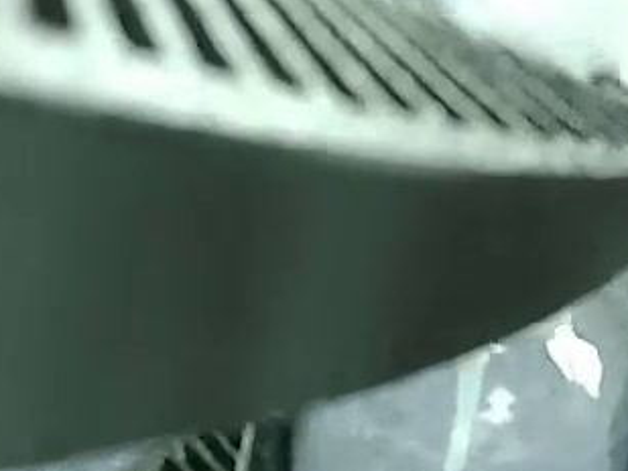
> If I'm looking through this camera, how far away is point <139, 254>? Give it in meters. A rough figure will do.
0.04
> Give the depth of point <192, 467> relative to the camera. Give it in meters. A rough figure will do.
0.10
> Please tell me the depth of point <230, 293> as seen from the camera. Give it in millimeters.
43
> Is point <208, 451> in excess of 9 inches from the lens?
No.
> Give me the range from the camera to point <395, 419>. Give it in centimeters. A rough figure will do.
10
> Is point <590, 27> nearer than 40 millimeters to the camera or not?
No.
